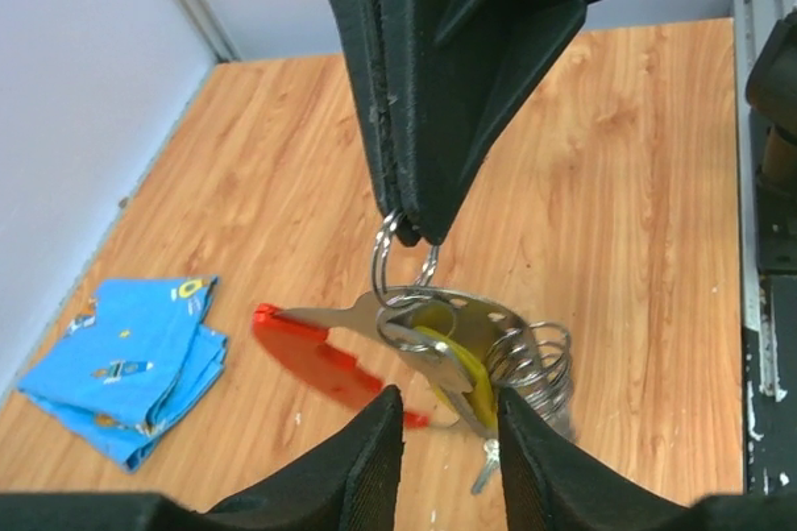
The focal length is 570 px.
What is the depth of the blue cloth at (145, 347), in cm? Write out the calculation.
Physical span: about 19.1 cm
Edge pixels: (75, 431), (205, 277)
Span in the image = sqrt((205 - 75)^2 + (431 - 277)^2) = 202 px
Distance from the camera = focal length * physical span / span in the image = 570 * 19.1 / 202 = 53.9 cm
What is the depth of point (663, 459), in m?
0.406
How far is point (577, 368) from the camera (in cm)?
45.8
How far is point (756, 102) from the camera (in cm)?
41.9
